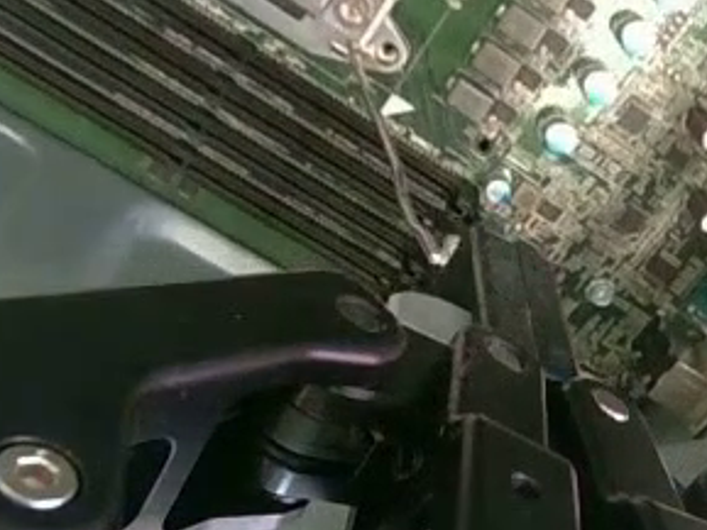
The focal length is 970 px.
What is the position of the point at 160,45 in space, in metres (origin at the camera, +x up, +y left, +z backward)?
(0.052, 0.045, -0.237)

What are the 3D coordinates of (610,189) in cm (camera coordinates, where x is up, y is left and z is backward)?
(1.9, -6.6, -24.7)

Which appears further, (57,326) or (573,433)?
(573,433)

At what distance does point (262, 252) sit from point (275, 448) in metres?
0.157

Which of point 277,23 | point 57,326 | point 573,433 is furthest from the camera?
point 277,23

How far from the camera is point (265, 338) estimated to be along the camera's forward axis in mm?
101

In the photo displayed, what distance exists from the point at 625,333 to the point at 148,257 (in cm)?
13.0

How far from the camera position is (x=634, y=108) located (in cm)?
23.8

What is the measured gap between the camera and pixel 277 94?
242 mm

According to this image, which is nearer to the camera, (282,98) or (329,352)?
(329,352)

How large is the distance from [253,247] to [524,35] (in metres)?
0.090

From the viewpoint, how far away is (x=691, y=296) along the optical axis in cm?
25.8

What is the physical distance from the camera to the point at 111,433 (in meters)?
0.079

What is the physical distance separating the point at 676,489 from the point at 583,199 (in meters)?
0.142

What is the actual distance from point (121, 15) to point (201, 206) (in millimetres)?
50

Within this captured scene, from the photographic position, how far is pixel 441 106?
0.241 metres

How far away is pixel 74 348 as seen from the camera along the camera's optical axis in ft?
0.285

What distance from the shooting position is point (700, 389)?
241 millimetres

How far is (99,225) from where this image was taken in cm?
24.8

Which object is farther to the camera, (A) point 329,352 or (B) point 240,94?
(B) point 240,94

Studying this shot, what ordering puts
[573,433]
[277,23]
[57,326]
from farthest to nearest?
[277,23]
[573,433]
[57,326]

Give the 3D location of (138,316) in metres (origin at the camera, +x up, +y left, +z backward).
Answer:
(-0.005, 0.021, -0.095)
